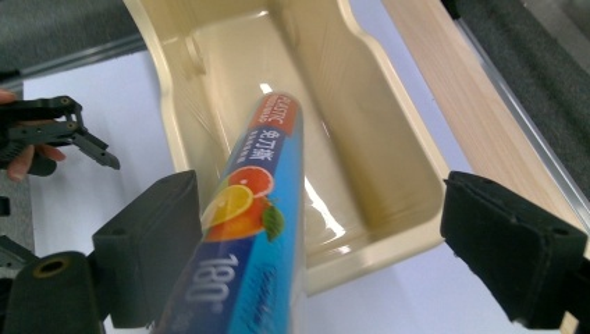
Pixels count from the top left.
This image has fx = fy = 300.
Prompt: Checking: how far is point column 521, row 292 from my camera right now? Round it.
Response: 7 centimeters.

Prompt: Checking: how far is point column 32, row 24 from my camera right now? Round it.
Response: 142 centimeters.

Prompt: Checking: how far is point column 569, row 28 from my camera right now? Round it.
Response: 123 centimeters.

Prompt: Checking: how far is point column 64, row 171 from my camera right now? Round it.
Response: 36 centimeters.

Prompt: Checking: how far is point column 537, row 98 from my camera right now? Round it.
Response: 115 centimeters.

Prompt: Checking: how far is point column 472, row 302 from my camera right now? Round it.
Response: 31 centimeters.

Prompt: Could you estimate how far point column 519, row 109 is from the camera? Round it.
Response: 114 centimeters.

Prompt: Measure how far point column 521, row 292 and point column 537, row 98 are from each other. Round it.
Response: 143 centimeters.

